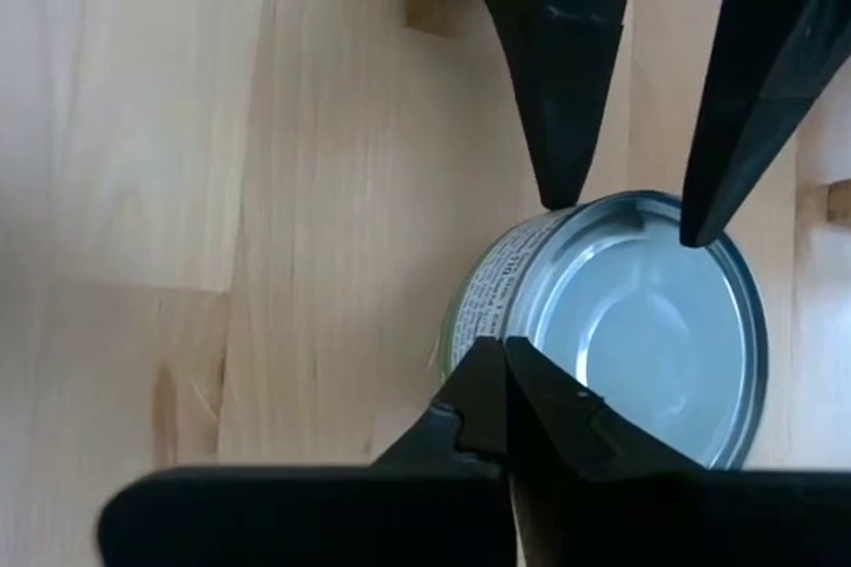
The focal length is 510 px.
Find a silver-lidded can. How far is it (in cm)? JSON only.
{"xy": [635, 306], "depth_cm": 13.5}
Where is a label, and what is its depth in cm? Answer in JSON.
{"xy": [481, 317], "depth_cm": 12.6}
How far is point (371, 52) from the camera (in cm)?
17.5
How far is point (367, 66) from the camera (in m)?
0.17
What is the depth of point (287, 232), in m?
0.16
